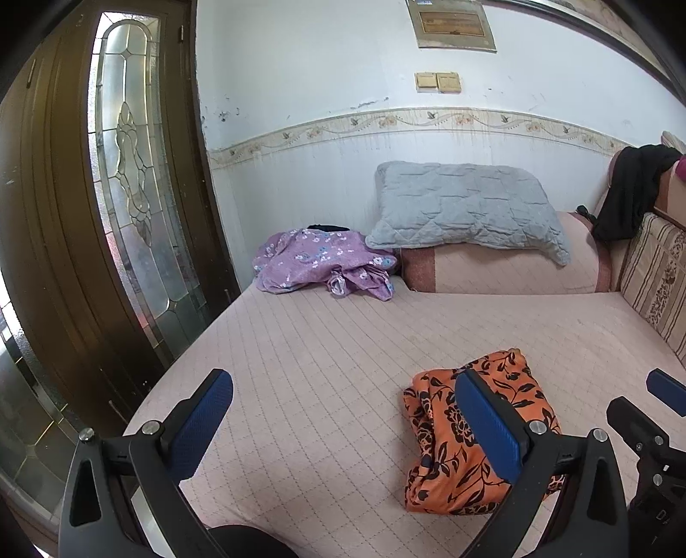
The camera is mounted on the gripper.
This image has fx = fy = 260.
Q: What depth does the camera see the folded orange floral garment at pixel <451, 450> at? Round it.
A: 24 centimetres
Q: distance from camera to the crumpled purple floral garment at pixel <321, 263>? Round it.
A: 74 centimetres
Q: Could you estimate how far the spot at <411, 134> is from the camera? Round it.
A: 83 centimetres
